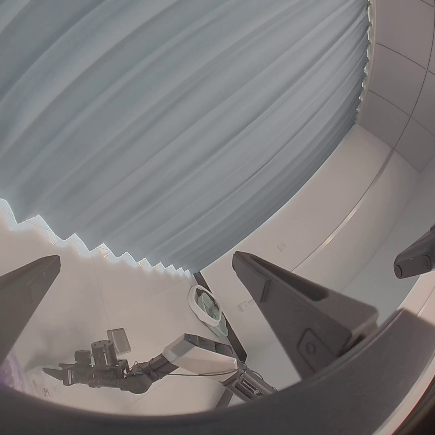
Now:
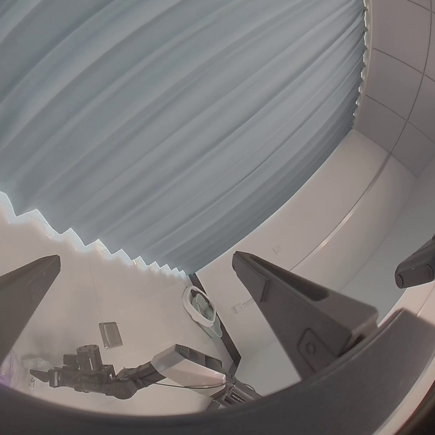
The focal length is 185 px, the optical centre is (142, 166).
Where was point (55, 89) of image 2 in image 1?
[55, 90]
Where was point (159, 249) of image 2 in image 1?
[164, 250]
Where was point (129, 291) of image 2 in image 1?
[135, 294]
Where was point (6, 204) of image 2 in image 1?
[7, 211]
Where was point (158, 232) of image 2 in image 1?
[163, 233]
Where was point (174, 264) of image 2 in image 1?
[179, 264]
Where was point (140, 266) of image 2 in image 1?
[145, 268]
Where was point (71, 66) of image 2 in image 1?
[71, 65]
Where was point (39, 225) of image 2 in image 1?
[42, 231]
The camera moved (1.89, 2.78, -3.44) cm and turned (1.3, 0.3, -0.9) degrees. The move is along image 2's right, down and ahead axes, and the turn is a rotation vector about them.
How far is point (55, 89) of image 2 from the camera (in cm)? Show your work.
Same point in image 1: (55, 90)
Lens distortion: too large to triangulate
Depth by eye ≈ 45.6 cm
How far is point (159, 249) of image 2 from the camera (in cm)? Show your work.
Same point in image 1: (164, 250)
Lens distortion: too large to triangulate
Depth by eye ≈ 123.4 cm
